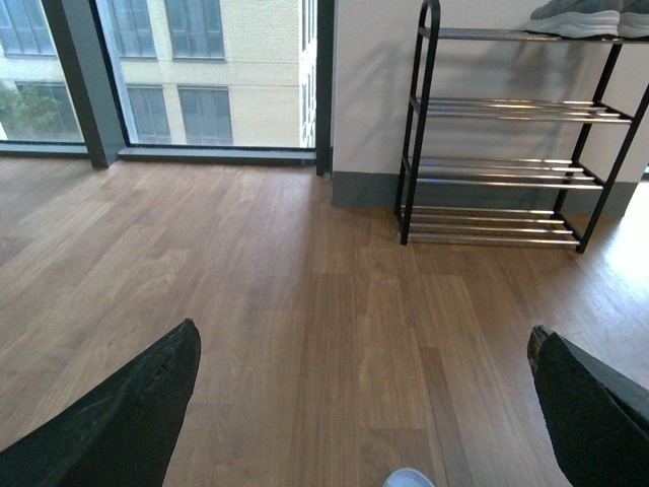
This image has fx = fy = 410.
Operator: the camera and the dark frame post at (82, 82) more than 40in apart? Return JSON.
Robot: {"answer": true}
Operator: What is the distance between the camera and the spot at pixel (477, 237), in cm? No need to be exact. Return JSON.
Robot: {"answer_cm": 109}
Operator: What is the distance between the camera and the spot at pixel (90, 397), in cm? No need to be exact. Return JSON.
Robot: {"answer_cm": 7}
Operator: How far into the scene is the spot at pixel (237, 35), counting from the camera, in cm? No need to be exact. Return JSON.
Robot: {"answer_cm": 146}
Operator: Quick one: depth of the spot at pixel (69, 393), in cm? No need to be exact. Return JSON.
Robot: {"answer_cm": 67}
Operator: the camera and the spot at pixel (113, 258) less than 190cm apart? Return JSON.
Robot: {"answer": true}
